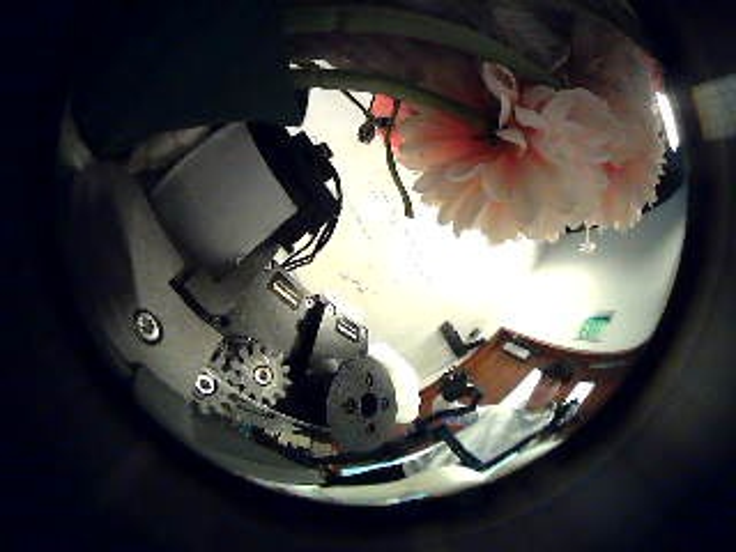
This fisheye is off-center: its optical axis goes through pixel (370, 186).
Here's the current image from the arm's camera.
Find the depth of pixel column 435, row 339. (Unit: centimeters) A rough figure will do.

109 cm

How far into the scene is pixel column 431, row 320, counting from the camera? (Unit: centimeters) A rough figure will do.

113 cm

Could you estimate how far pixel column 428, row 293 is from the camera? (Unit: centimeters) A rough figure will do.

120 cm

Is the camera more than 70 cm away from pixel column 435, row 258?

yes

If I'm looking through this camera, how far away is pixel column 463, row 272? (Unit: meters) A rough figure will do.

1.29 m

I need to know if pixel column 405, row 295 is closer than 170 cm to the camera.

yes

